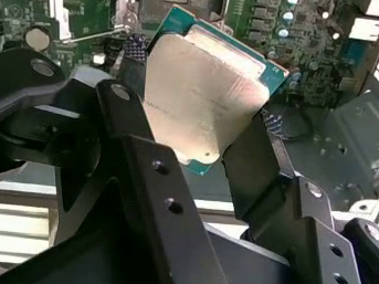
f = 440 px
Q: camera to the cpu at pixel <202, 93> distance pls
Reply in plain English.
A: The cpu at pixel <202, 93> lies at roughly 14.4 centimeters from the camera.
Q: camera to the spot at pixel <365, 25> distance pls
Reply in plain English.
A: The spot at pixel <365, 25> lies at roughly 34.3 centimeters from the camera.
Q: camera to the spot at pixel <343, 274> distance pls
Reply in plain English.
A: The spot at pixel <343, 274> lies at roughly 8.9 centimeters from the camera.
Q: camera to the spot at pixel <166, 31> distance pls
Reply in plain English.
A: The spot at pixel <166, 31> lies at roughly 13.5 centimeters from the camera.
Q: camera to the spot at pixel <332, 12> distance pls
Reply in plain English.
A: The spot at pixel <332, 12> lies at roughly 36.5 centimeters from the camera.
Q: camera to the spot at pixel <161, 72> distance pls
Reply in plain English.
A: The spot at pixel <161, 72> lies at roughly 14.0 centimeters from the camera.
